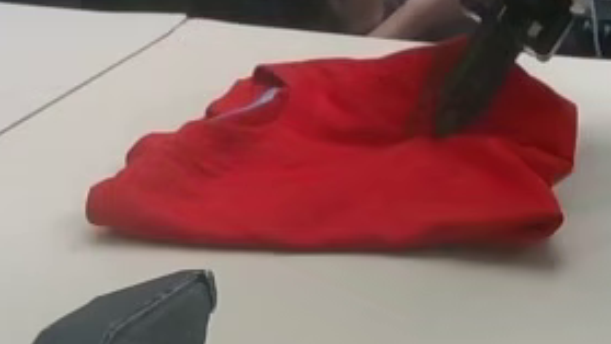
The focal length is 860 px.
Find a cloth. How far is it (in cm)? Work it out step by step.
Position in the image: (318, 154)
Edges: (127, 158), (573, 138)
Span in the image = √((573 − 127)² + (158 − 138)²) = 446 px
Real span ≈ 23.8 cm
Depth = focal length × real span ÷ span in the image = 860 × 23.8 ÷ 446 = 45.9 cm
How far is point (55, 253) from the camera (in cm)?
35.8
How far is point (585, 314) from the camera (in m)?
0.345
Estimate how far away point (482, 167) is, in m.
0.434
